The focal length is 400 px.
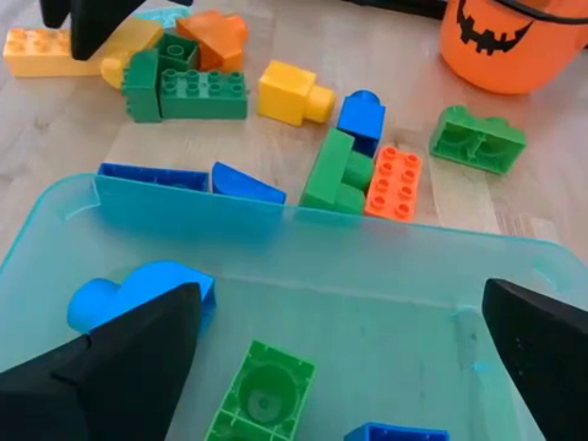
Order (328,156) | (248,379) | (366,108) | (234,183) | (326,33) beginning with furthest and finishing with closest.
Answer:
(326,33) > (366,108) > (328,156) > (234,183) > (248,379)

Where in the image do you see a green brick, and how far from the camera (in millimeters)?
[263,392], 177 millimeters

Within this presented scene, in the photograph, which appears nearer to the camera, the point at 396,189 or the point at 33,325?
the point at 33,325

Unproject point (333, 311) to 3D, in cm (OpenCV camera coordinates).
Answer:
(2.3, 5.3, 22.8)

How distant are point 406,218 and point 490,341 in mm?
87

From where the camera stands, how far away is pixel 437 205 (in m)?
0.285

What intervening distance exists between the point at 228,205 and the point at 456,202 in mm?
179

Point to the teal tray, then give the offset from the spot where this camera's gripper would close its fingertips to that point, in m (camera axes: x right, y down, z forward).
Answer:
[423, 265], offset (0.059, 0.005, 0.109)

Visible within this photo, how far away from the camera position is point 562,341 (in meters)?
0.076

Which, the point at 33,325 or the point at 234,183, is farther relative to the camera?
the point at 234,183

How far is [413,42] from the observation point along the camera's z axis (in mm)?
413

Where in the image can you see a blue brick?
(135, 294)

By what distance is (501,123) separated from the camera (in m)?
0.304

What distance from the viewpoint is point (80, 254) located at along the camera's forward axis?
0.211 metres

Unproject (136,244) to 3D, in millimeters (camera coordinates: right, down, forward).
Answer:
(-90, 14, 230)

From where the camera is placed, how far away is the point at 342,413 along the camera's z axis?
197mm

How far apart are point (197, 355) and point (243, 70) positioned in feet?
0.809

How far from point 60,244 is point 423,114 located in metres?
0.292

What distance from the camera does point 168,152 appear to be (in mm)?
282

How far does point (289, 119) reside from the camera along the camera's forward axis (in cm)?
31.2
